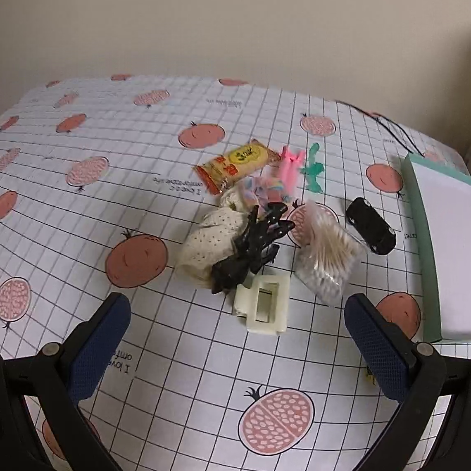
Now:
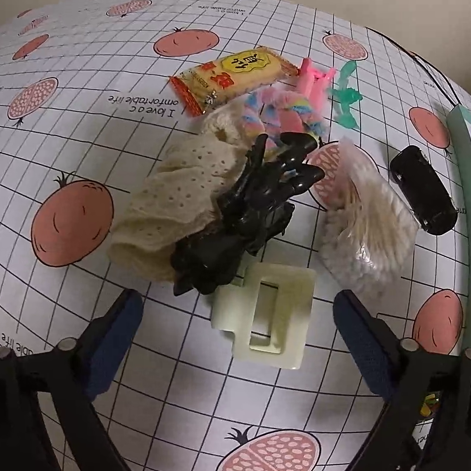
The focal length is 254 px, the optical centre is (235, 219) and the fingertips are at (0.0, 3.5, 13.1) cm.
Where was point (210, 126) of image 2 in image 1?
[225, 201]
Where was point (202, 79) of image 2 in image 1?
[218, 169]
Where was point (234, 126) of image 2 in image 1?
[240, 201]
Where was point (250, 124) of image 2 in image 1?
[249, 199]
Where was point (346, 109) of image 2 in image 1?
[313, 179]
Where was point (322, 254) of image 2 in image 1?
[297, 272]
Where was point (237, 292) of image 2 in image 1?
[246, 291]
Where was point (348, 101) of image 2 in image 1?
[315, 173]
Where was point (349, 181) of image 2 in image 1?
[311, 227]
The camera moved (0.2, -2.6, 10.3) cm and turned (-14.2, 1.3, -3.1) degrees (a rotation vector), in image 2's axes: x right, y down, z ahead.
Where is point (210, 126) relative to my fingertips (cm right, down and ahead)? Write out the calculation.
In image 1: (225, 201)
Lens distortion: too large to triangulate
Depth by eye ≈ 14.5 cm
Right of the camera ≈ -1.5 cm
Down from the camera ≈ -5.6 cm
Offset = (right, down, depth) - fingertips = (-1.5, -5.6, 14.5) - (0.0, 3.5, 13.1) = (-1.5, -9.1, 1.4) cm
If I closed now, would that point be between the fingertips? no
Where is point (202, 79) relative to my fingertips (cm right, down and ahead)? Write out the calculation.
In image 1: (218, 169)
Lens distortion: too large to triangulate
Depth by eye ≈ 16.3 cm
Right of the camera ≈ -2.4 cm
Down from the camera ≈ -10.2 cm
Offset = (right, down, depth) - fingertips = (-2.4, -10.2, 16.3) - (0.0, 3.5, 13.1) = (-2.4, -13.7, 3.2) cm
If I closed now, would that point be between the fingertips? no
